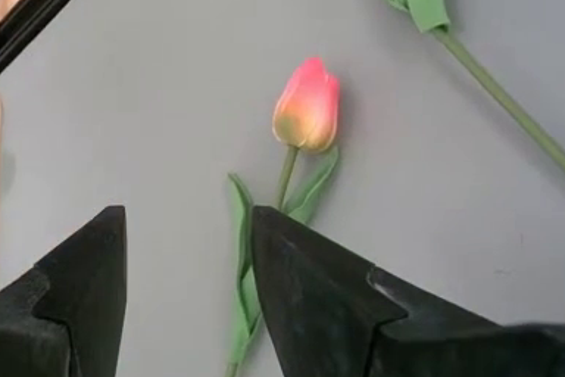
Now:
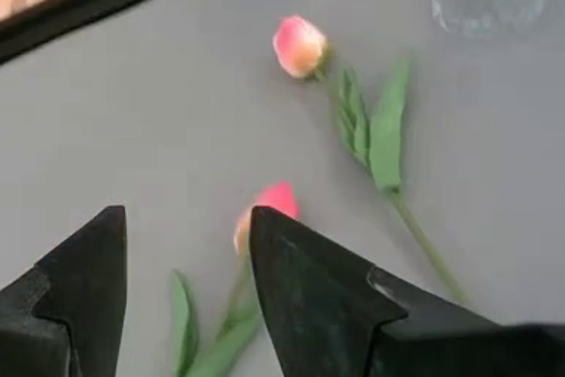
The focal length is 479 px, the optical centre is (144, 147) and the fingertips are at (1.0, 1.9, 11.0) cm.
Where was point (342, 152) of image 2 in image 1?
[380, 3]
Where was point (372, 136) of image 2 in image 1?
out of view
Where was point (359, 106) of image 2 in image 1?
out of view
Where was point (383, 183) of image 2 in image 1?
[426, 25]
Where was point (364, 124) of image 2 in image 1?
out of view
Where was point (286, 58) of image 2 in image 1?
out of view
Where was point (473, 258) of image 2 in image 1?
[544, 79]
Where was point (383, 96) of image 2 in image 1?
out of view
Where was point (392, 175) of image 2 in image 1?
[436, 16]
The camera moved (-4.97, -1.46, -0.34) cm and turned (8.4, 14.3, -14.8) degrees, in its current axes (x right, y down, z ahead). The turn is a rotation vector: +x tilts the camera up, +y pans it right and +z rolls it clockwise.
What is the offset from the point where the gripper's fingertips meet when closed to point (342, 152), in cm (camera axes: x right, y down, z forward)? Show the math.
Same point in image 1: (380, 3)
Lens distortion: small
Corrected for the turn = (380, 3) rotated by (-8.4, -14.3, 14.8) degrees = (259, 128)
Shift in x = 259 - 342 = -83 px
Pixels from centre = 259 - 144 = 115 px
Depth = (focal length * move right - pixels from centre * move ahead) / shift = (479 * (-4.97) - 115 * (-0.34)) / (-83) = (-2380.63 - (-39.1)) / (-83) = -2341.53 / (-83) = 28.2 cm
Right of the camera = (x - centre x) * depth / focal length = (342 - 144) * 28.2 / 479 = 11.7 cm
Down from the camera = (y - centre y) * depth / focal length = (152 - 147) * 28.2 / 479 = 0.3 cm
From the fingertips = (right, down, depth) - fingertips = (11.7, 0.3, 28.2) - (1.0, 1.9, 11.0) = (10.7, -1.6, 17.2) cm
Between the fingers? no
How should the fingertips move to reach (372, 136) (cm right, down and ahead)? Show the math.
Same point in image 1: out of view, so can't triangulate
Depth by eye ~ 27.4 cm
Right of the camera ~ 13.2 cm
Down from the camera ~ -0.7 cm
From the fingertips = (right, down, depth) - fingertips = (13.2, -0.7, 27.4) - (1.0, 1.9, 11.0) = (12.2, -2.6, 16.4) cm
Between the fingers? no
